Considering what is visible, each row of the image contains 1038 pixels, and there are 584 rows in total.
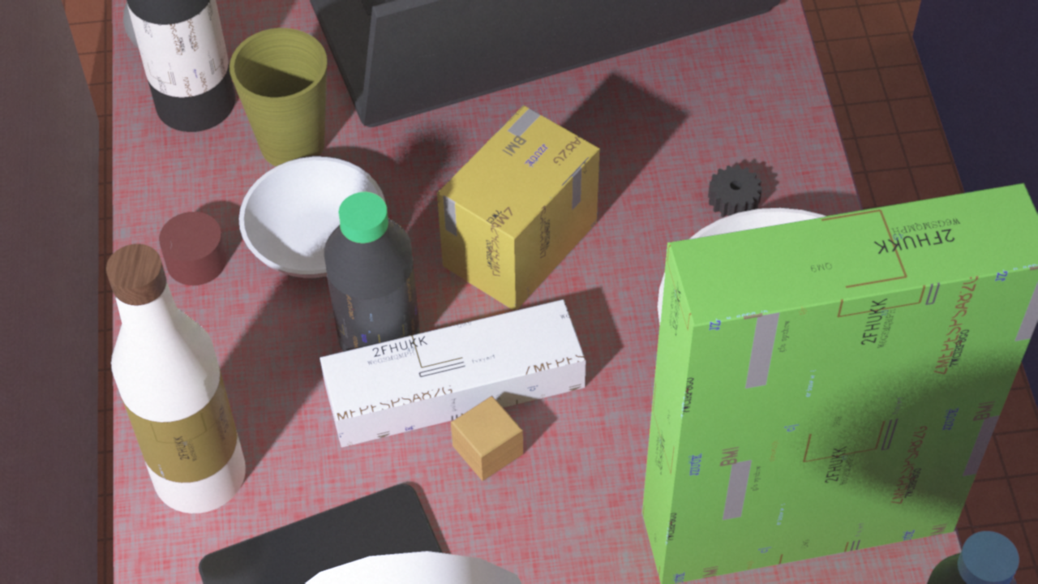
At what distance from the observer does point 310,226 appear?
1.298 metres

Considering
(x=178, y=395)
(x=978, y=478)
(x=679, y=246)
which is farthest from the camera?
(x=978, y=478)

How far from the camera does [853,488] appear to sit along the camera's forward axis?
1.082 metres

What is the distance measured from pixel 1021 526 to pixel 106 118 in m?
1.177

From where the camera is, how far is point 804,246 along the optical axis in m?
0.927

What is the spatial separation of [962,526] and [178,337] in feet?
3.678

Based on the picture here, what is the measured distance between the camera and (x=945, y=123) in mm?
2220

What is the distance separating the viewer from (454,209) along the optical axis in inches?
47.78

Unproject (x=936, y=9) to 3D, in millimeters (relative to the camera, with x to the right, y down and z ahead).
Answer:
(501, -340, 2205)

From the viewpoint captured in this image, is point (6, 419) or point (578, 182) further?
point (6, 419)

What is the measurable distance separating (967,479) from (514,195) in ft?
1.122

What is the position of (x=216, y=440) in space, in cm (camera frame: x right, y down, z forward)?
(-18.5, 9.0, 112.1)

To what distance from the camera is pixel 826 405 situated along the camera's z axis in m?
0.993

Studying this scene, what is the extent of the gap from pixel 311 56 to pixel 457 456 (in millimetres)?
311

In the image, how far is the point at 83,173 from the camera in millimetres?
2093

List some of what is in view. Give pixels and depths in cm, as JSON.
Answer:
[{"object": "bowl", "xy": [299, 212], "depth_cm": 130.6}, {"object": "gear", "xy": [734, 191], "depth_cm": 129.7}]

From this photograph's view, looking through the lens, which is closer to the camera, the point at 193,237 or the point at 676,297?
the point at 676,297

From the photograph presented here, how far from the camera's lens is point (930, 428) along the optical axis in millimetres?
1038
